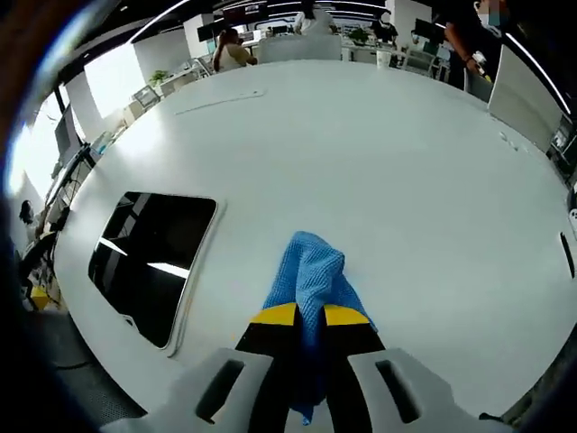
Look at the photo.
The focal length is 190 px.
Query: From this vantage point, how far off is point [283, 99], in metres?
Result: I'd estimate 0.346 metres.
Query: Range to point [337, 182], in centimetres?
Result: 19.0 centimetres or so.
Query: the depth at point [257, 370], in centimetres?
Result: Depth: 5.0 centimetres.
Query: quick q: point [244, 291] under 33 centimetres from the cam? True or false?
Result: True
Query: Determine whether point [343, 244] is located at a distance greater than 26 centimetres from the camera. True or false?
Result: False
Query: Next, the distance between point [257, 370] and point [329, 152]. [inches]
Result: About 8.9 inches apart.
